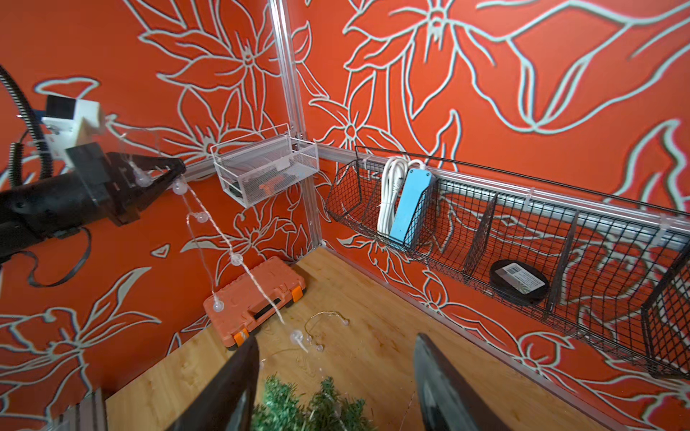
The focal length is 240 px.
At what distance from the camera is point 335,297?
30.61 inches

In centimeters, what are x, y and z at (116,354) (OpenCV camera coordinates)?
(-57.5, 35.2, 62.9)

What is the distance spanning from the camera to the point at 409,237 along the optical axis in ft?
1.600

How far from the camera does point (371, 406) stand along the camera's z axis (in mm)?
526

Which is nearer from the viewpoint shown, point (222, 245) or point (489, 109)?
point (489, 109)

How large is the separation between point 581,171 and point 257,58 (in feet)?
2.457

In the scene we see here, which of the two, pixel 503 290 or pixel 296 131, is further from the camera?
pixel 296 131

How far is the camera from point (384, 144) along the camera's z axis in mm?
609

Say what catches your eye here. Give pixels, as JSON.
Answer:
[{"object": "string lights", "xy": [235, 258]}]

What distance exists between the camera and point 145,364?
685 millimetres

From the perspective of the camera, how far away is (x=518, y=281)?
40.2cm

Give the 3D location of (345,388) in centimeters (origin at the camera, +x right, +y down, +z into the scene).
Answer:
(1.9, 38.5, 56.0)

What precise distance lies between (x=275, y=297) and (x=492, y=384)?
0.589 m

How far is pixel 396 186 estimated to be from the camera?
52.0 cm

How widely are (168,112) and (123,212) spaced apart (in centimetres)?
37.4

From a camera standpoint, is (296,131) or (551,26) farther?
(296,131)

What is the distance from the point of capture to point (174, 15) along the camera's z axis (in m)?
0.521

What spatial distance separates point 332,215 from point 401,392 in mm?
409
